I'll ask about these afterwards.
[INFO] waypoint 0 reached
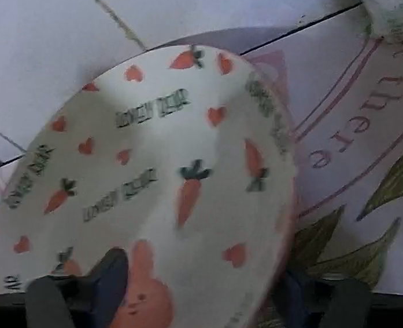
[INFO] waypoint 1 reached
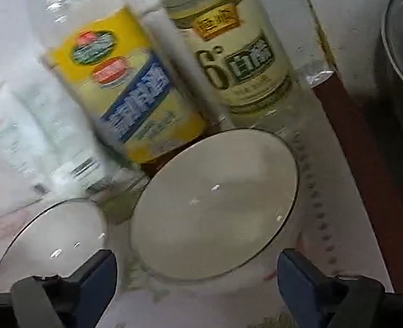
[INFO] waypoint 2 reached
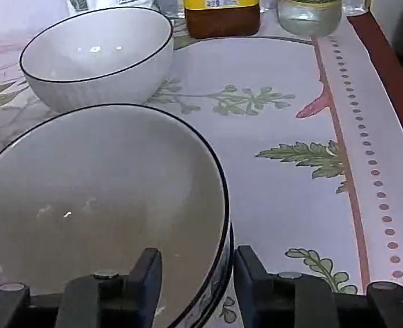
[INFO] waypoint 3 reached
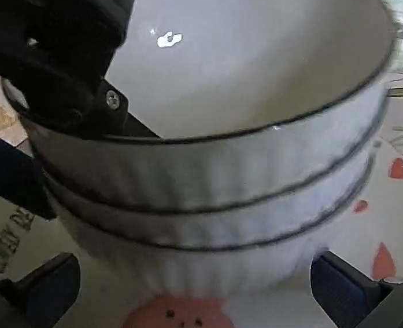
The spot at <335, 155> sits 4 in from the camera.
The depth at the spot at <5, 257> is 6 in.
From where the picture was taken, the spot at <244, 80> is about 6 in away.
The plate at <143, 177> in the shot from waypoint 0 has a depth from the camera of 9 in.
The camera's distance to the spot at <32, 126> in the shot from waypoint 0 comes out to 12 in.
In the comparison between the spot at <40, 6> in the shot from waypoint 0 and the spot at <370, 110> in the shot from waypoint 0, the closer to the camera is the spot at <370, 110> in the shot from waypoint 0.
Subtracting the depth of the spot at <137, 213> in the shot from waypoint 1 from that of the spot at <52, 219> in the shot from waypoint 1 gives 2 in.
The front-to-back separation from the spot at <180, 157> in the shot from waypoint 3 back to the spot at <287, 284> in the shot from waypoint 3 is 3 in.
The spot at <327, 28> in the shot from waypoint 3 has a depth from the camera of 5 in.
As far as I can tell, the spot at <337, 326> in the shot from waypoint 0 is 3 in from the camera.
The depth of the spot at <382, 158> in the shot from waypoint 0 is 6 in.
